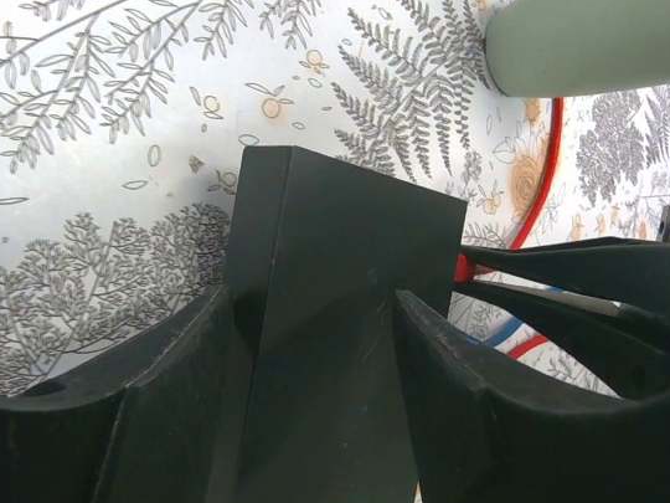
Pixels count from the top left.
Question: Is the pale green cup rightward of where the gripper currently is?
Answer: Yep.

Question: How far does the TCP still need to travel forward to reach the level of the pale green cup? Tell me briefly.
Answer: 13.6 centimeters from the fingertips.

